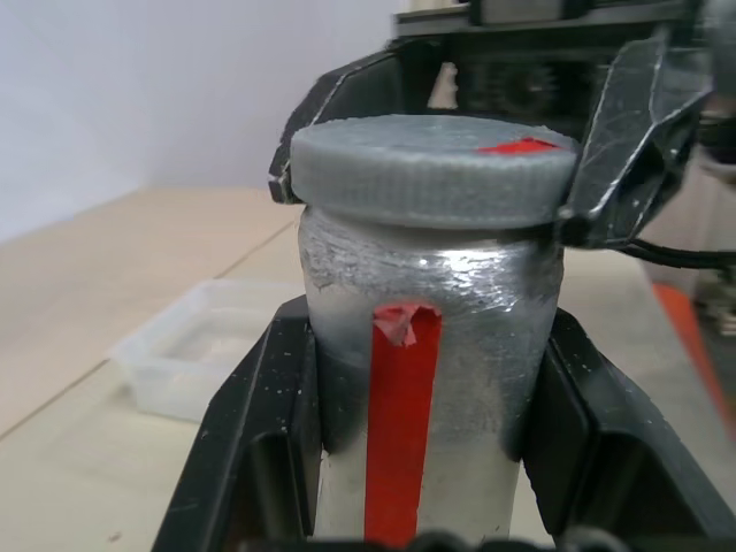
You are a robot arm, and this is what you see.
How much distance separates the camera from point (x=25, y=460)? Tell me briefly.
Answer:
About 22.1 centimeters.
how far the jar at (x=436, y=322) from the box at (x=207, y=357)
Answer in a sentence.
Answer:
They're about 25.8 centimeters apart.
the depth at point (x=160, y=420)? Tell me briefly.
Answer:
Estimated at 23.9 centimeters.
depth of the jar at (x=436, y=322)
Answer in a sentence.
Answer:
The depth is 6.1 centimeters.
